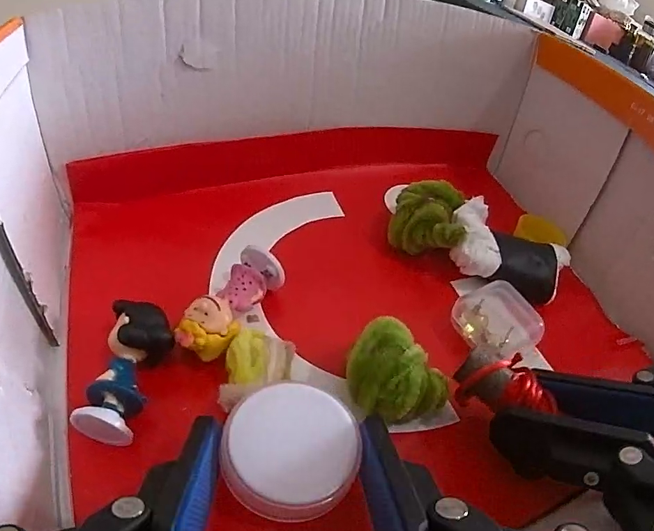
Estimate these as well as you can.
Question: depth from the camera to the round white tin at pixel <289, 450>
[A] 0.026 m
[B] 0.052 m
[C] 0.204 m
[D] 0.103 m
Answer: D

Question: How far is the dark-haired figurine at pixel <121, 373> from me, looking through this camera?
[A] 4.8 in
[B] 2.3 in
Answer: A

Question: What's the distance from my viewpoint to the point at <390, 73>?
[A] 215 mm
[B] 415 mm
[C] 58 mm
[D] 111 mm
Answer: A

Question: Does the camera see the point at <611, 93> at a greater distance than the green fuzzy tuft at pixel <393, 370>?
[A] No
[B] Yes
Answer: B

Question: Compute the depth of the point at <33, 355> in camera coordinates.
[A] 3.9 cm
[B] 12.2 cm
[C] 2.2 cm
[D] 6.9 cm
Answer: B

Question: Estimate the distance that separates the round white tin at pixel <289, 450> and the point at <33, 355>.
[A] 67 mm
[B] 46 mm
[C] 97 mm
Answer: C

